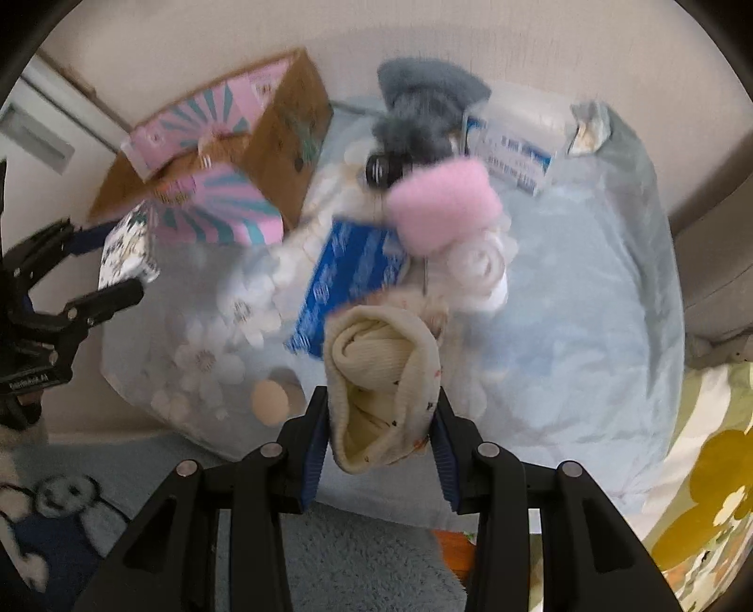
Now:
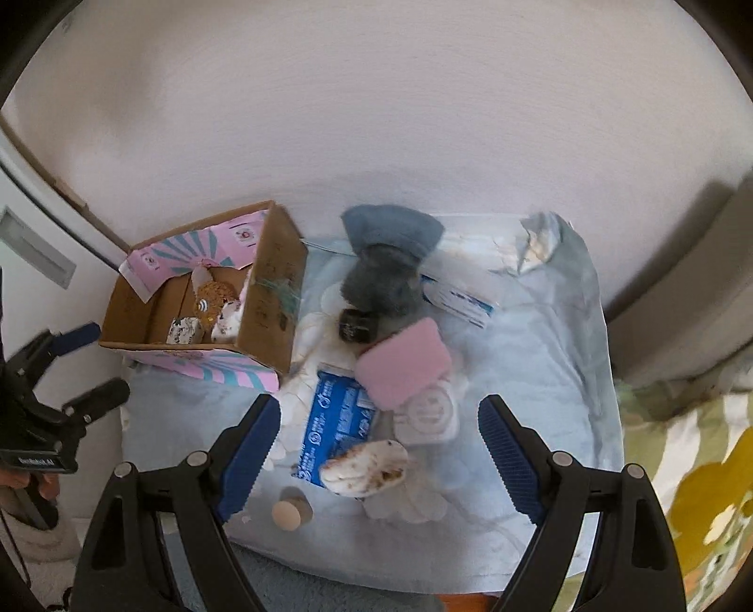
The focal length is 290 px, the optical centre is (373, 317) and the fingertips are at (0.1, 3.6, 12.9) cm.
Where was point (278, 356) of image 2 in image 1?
[287, 197]
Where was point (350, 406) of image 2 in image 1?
[372, 251]
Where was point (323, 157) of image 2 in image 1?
[362, 8]
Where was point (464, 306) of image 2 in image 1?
[516, 160]
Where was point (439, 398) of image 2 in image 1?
[486, 251]
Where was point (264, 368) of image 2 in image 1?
[268, 209]
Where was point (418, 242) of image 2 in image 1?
[464, 89]
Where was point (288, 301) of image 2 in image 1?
[307, 145]
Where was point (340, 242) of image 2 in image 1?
[372, 102]
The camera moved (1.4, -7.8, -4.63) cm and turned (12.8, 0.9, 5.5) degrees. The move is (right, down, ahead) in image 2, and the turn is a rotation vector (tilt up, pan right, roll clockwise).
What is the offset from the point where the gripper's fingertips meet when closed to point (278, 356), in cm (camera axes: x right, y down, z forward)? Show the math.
Same point in image 1: (287, 197)
Lens distortion: too large to triangulate
Depth by eye ≈ 28.0 cm
Right of the camera ≈ -9.5 cm
Down from the camera ≈ 3.9 cm
Offset = (right, down, depth) - fingertips = (-9.5, 3.9, 28.0) - (0.1, 3.6, 12.9) = (-9.6, 0.3, 15.1) cm
Between the fingers? no
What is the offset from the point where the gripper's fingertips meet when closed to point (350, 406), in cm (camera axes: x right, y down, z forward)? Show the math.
Same point in image 1: (372, 251)
Lens distortion: small
With the camera's turn undone = (372, 251) rotated by (-12.8, -0.9, -5.5) degrees = (364, 317)
Parallax in y = 317 - 406 = -89 px
Pixels from centre = 317 - 317 = 0 px
Depth = (focal length × move down - pixels from centre × move ahead) / parallax = (290 × (-7.8) - 0 × (-4.63)) / (-89) = (-2262 - 0) / (-89) = -2262 / (-89) = 25.4 cm
Right of the camera ≈ -2.1 cm
Down from the camera ≈ 8.1 cm
Offset = (right, down, depth) - fingertips = (-2.1, 8.1, 25.4) - (0.1, 3.6, 12.9) = (-2.2, 4.5, 12.5) cm
Between the fingers? no
